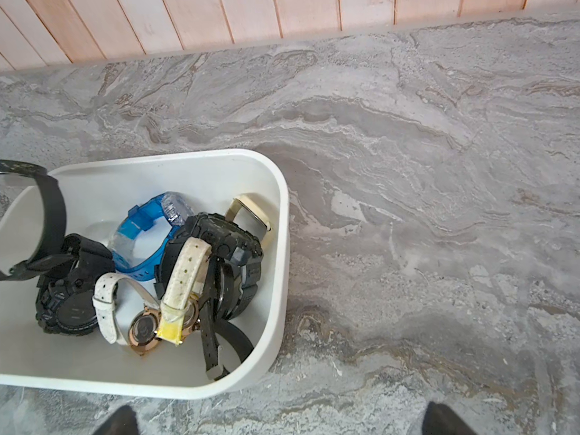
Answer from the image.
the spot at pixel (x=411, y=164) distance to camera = 314 millimeters.
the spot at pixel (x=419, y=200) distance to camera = 295 millimeters.
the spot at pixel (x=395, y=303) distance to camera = 260 millimeters.
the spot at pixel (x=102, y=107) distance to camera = 462 millimeters.
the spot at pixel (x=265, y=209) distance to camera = 287 millimeters.
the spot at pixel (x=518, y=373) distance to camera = 223 millimeters.
